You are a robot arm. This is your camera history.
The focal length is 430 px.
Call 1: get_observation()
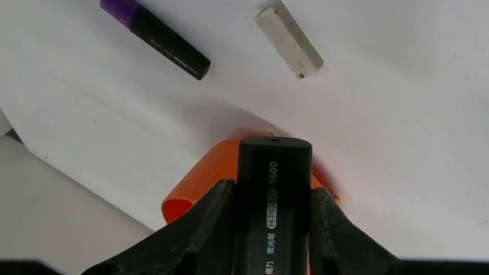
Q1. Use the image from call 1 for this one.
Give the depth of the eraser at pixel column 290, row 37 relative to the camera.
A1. 0.287 meters

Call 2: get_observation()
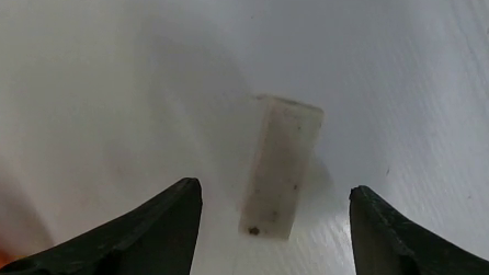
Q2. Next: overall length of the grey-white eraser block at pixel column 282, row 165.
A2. 0.054 meters

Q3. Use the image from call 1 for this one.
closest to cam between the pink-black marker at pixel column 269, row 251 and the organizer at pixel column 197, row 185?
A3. the pink-black marker

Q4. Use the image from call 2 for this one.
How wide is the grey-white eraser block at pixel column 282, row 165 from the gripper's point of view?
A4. 0.020 meters

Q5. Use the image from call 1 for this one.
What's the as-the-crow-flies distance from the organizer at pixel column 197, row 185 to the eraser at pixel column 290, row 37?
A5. 0.145 meters

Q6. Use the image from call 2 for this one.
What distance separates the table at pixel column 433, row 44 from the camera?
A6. 0.158 meters

